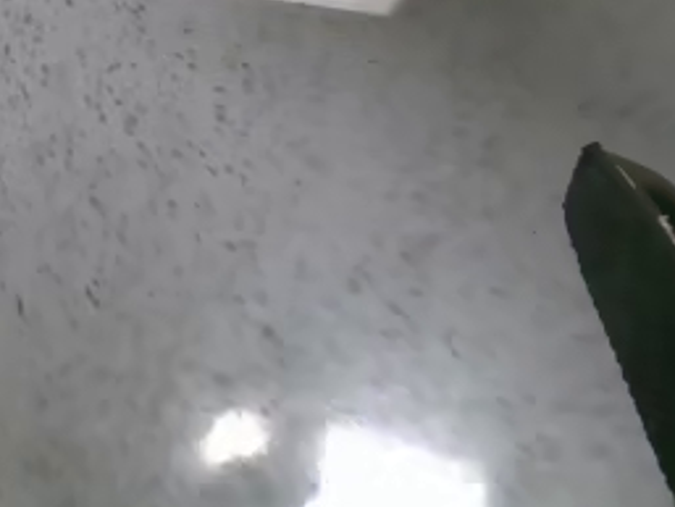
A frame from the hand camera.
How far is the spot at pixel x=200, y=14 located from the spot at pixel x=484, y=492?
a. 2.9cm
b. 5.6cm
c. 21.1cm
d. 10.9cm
c
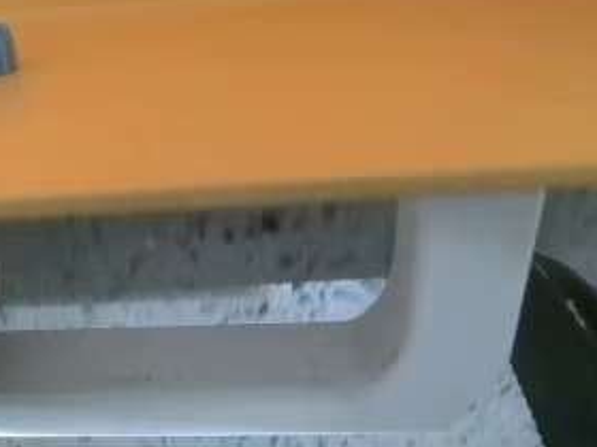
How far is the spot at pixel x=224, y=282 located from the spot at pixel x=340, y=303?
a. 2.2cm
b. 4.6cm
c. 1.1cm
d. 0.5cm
a
